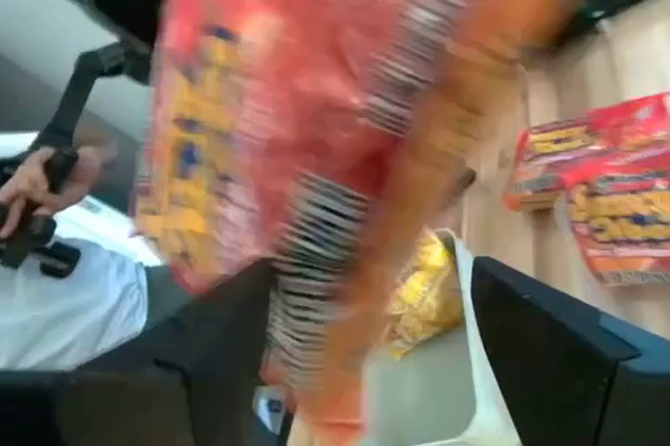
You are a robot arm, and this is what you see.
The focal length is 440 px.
the packet at <338, 159> L-R distance from jaws	Left 9 millimeters
Aim at the packet at <338, 159> image vertical direction	Up
